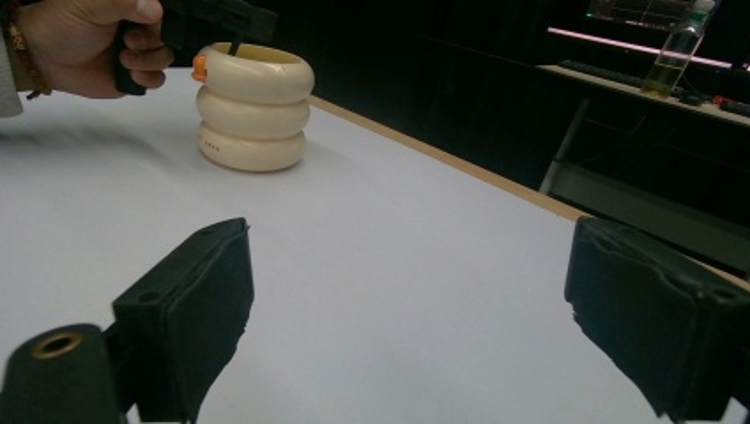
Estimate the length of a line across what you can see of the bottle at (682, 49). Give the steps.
Actual size: about 7.6 cm
Edge pixels: (666, 40), (692, 55)
Size in pixels = sqrt((692 - 666)^2 + (55 - 40)^2) = 30 px
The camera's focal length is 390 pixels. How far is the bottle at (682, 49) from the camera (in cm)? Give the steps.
Distance = focal length * actual size / size in pixels = 390 * 7.6 / 30 = 98.8 cm
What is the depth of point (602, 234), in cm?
8.4
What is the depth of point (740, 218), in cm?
144.2
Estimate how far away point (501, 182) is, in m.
0.522
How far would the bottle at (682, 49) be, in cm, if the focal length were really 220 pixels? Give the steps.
Distance = focal length * actual size / size in pixels = 220 * 7.6 / 30 = 55.7 cm
